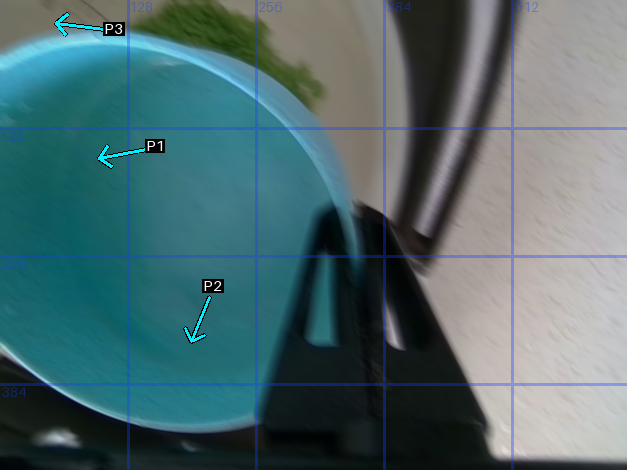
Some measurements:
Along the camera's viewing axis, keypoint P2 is 15.2cm out.
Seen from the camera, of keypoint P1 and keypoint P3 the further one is keypoint P3.
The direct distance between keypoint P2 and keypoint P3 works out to 19.8cm.
